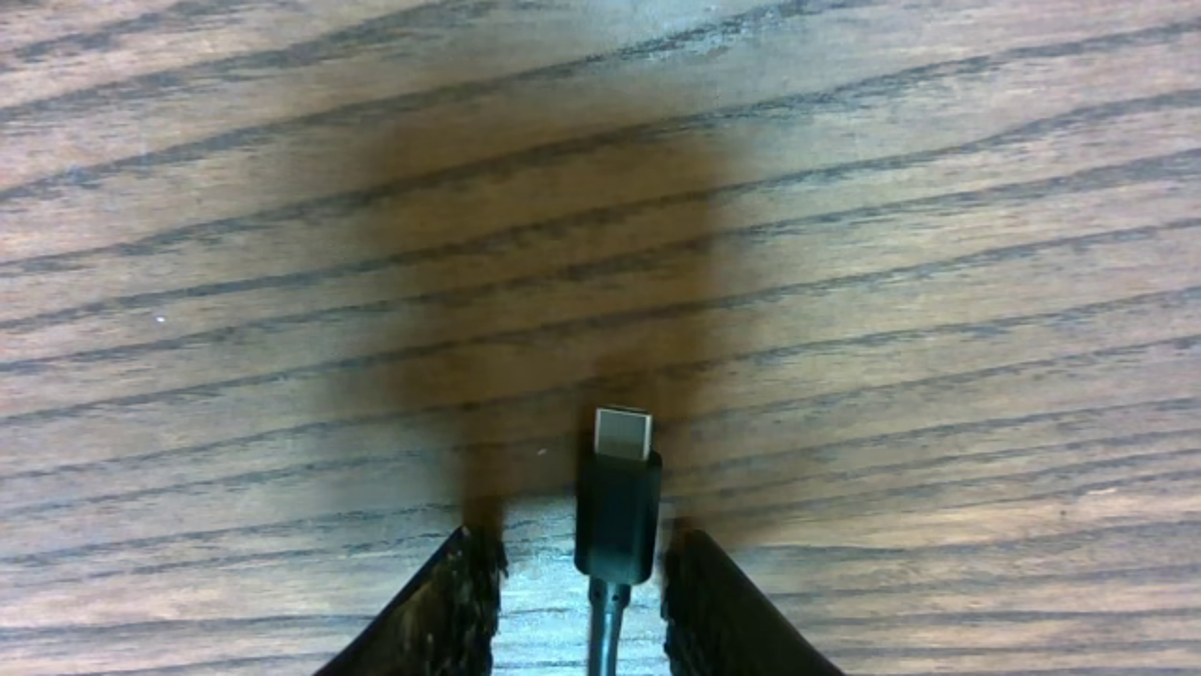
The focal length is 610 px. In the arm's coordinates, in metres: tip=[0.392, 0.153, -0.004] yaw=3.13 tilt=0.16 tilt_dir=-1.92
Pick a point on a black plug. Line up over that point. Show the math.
Black plug: at (623, 466)
Where the gripper would land: (593, 559)
Error right in the image ~ 0.004 m
Error up in the image ~ 0.017 m
Image right, in the arm's axes = (cos(yaw), sin(yaw)) = (cos(3.13), sin(3.13)) = (-1.000, 0.012)
Image up, in the arm's axes = (-sin(yaw), cos(yaw)) = (-0.012, -1.000)
Move = error right * image right + error up * image up = 0.004 * (-1.000, 0.012) + 0.017 * (-0.012, -1.000) = (-0.004, -0.017) m
New position = tip + move = (0.392, 0.153) + (-0.004, -0.017) = (0.388, 0.136) m
Length of the move = sqrt((-0.004)**2 + (-0.017)**2) = 0.017 m
Lined up to begin with (within 0.02 m)? 0.017 < 0.02, so yes
